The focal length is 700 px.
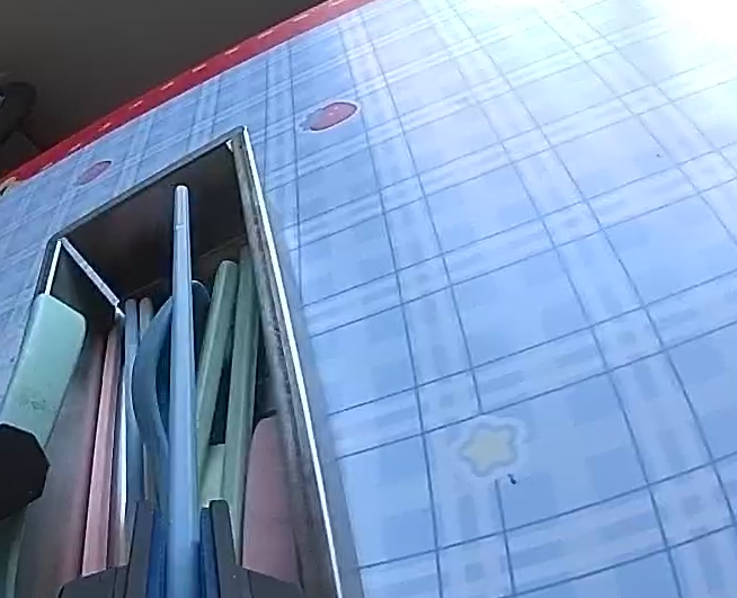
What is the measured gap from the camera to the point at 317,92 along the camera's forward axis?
357 millimetres

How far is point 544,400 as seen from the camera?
0.563ft

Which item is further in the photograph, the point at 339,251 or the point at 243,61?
the point at 243,61

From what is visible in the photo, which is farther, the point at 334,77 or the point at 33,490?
the point at 334,77

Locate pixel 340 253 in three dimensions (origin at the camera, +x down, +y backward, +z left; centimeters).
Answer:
(-1.6, -24.9, 1.0)

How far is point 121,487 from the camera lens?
19.3 cm

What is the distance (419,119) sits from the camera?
294mm

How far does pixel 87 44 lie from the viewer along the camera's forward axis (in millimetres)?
1110

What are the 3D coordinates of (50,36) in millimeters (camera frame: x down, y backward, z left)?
(-486, -1088, 544)

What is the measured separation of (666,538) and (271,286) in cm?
11.6

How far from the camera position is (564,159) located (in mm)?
236

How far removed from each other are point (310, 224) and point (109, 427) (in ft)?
0.36

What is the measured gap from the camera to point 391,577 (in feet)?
0.50

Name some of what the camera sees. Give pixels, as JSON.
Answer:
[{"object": "slim blue utensil", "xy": [179, 314]}]

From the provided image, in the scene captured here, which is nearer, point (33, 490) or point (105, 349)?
point (33, 490)

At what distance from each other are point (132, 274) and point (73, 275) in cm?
2.6

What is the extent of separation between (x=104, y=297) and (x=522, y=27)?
0.770 ft

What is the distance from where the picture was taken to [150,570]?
3.70 inches
